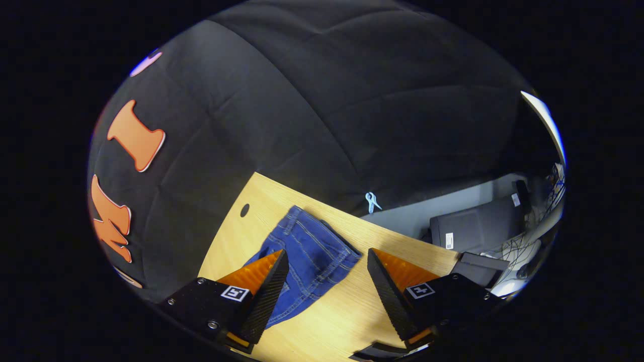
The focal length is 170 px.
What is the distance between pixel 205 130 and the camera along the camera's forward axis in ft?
1.307

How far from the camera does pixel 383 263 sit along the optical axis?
10.4cm

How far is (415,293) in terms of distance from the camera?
0.054m

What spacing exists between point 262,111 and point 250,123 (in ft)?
0.219

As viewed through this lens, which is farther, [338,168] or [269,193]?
[338,168]

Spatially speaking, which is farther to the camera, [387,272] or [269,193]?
[269,193]

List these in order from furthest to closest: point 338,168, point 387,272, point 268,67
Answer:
point 338,168 → point 268,67 → point 387,272

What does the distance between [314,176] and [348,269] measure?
20.46 inches

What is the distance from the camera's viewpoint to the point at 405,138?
0.444 m

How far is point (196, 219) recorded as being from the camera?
445 mm

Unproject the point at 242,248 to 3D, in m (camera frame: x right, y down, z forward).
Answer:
(-0.205, 0.184, 0.348)

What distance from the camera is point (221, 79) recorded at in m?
0.316

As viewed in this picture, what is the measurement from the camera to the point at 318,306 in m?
0.159

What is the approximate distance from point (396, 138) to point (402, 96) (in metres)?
0.163

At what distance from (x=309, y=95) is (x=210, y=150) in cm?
37.9

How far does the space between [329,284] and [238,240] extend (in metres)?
0.318

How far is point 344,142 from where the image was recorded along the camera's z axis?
1.734 feet

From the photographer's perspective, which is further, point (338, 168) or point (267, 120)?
point (338, 168)

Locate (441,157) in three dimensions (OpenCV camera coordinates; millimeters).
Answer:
(411, -107, 438)

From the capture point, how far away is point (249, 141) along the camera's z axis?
51.7 centimetres

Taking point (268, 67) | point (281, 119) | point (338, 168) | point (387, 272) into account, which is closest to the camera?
point (387, 272)

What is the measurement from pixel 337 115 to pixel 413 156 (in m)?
0.302

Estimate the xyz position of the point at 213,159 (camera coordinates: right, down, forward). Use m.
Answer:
(-0.371, -0.100, 0.453)
